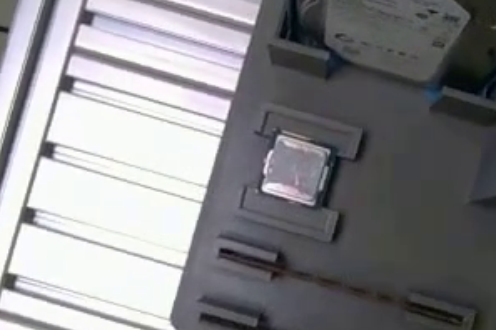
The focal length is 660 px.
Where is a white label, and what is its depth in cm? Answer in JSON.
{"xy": [389, 25], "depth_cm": 29.4}
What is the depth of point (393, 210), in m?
0.37
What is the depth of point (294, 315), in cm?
36.8
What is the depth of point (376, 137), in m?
0.37
